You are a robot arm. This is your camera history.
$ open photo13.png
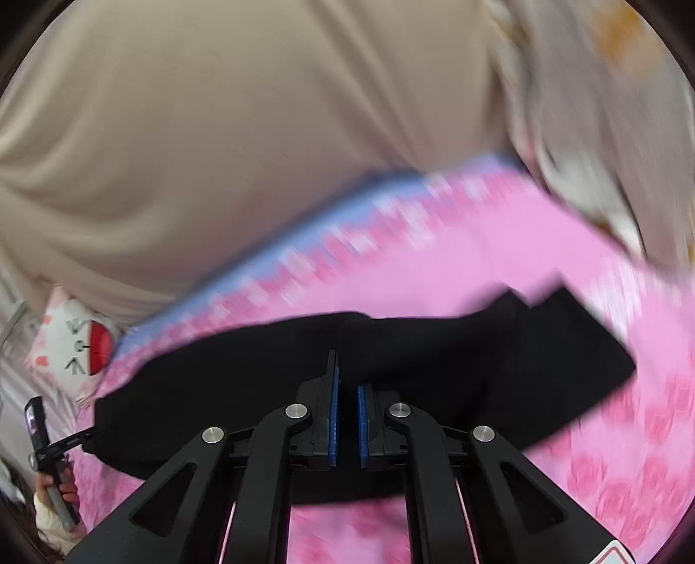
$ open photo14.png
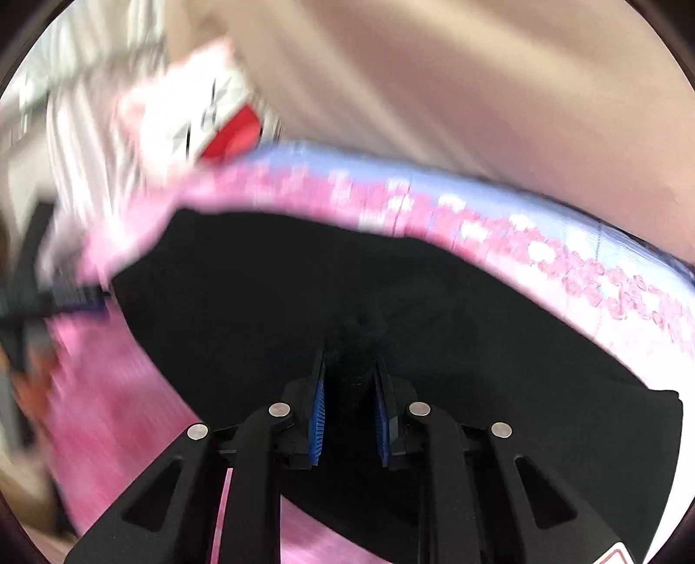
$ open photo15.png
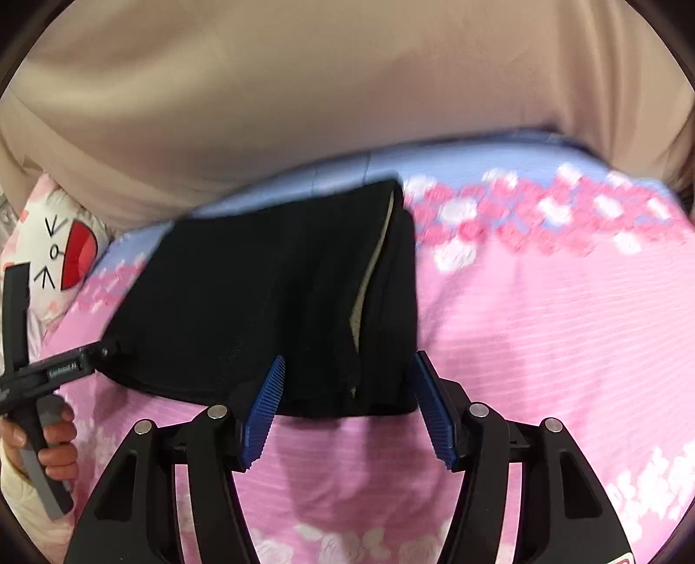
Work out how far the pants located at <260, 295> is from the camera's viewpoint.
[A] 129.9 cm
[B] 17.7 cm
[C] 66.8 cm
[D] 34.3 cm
[B]
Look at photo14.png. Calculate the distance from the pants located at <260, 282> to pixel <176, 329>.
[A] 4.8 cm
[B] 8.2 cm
[B]
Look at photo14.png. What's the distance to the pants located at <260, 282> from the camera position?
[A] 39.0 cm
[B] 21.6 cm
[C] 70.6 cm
[B]
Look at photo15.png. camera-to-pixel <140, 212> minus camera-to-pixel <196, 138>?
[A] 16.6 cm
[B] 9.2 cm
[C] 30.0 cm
[A]
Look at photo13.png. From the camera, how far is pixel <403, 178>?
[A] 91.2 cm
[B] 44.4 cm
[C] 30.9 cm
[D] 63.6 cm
[B]
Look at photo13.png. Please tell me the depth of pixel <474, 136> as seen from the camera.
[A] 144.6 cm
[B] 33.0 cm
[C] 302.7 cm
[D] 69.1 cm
[B]
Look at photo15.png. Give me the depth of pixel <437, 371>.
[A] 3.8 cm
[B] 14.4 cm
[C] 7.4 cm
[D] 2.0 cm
[B]
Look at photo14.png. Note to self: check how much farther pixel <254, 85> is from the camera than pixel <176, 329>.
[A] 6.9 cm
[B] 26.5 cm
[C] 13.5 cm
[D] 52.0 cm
[B]
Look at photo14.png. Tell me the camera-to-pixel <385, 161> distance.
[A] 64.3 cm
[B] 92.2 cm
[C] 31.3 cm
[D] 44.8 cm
[D]
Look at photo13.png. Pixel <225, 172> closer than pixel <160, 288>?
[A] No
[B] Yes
[B]
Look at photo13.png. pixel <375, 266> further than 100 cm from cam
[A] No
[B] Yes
[A]
